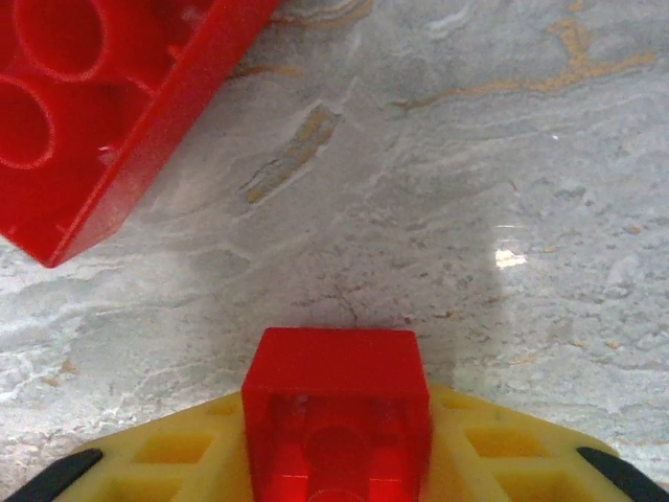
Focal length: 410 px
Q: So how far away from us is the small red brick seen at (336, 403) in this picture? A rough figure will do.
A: 3 inches
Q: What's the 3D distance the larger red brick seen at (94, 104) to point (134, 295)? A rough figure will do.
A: 2 inches
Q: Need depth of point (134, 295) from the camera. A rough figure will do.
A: 4 inches
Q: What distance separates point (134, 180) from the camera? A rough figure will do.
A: 3 inches
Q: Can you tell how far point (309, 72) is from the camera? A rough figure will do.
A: 3 inches
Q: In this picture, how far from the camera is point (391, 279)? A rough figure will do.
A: 3 inches
